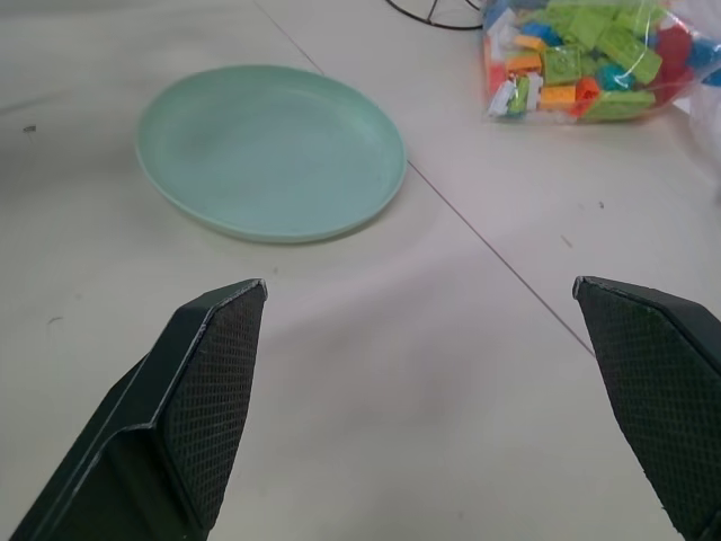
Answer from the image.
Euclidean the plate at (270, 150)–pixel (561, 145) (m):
0.279
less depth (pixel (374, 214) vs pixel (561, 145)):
pixel (374, 214)
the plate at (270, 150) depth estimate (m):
0.347
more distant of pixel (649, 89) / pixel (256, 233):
pixel (649, 89)
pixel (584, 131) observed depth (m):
0.452
